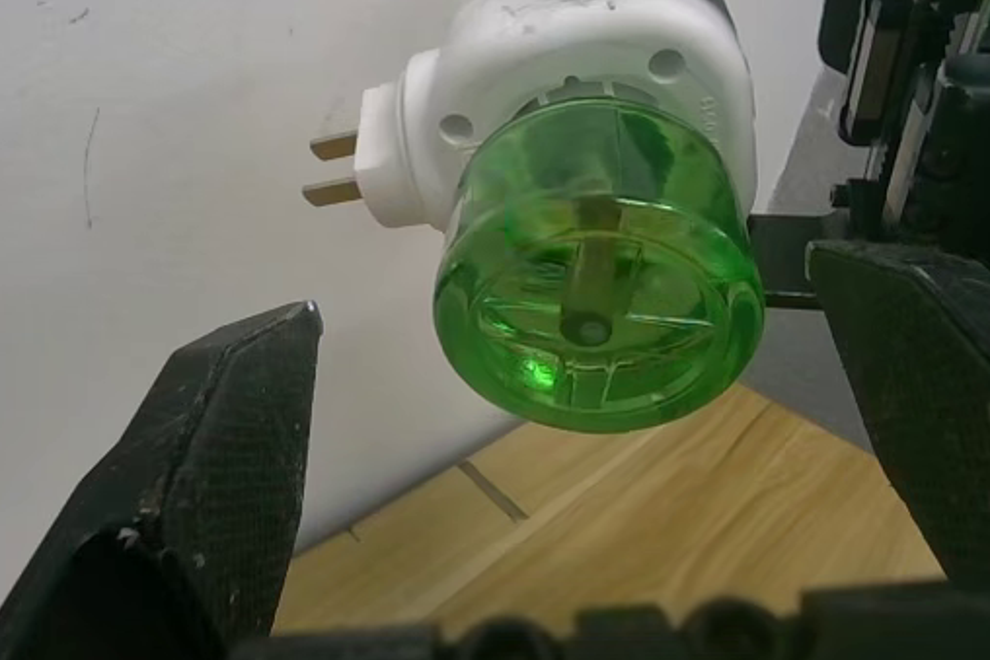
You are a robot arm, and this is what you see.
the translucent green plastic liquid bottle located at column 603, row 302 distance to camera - 10 centimeters
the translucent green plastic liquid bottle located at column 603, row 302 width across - 4 centimeters
